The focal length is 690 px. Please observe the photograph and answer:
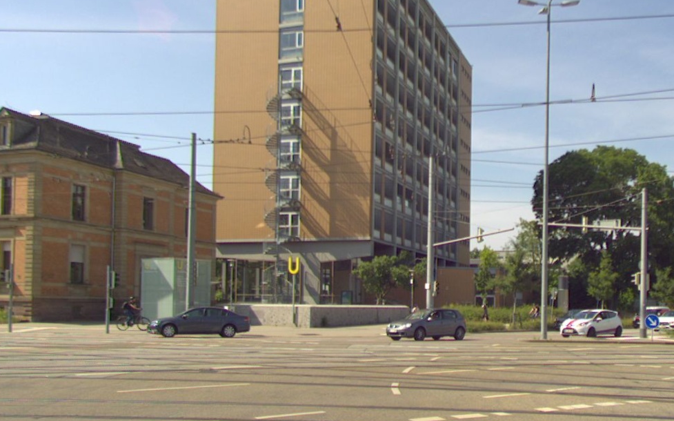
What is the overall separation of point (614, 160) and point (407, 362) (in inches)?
2554

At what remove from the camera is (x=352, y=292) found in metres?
67.3

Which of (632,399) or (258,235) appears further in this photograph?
(258,235)

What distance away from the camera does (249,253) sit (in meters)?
72.5

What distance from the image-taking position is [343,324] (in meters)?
47.2

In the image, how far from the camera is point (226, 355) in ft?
67.5

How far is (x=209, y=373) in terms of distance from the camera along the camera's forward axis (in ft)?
48.6

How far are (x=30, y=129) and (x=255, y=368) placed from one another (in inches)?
1557

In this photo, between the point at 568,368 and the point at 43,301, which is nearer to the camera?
the point at 568,368

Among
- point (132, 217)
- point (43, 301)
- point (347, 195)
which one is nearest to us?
point (43, 301)

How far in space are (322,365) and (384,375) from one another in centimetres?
265

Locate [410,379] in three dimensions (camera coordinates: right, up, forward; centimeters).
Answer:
(153, -339, 1395)

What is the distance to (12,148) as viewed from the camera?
159ft

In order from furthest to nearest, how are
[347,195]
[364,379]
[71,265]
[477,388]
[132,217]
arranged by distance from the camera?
[347,195]
[132,217]
[71,265]
[364,379]
[477,388]

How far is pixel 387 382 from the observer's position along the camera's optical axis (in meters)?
13.4

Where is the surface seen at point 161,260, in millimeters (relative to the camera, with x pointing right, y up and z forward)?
(-13753, -3973, 56300)

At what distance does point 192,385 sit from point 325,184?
5710 centimetres

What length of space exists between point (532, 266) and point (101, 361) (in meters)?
35.6

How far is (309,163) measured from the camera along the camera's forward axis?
70623 millimetres

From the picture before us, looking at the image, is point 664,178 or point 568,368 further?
point 664,178

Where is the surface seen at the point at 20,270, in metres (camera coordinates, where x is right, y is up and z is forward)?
(-20.22, -3.91, 46.59)

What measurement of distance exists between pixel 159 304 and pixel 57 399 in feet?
115

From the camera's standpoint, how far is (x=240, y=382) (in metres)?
13.2
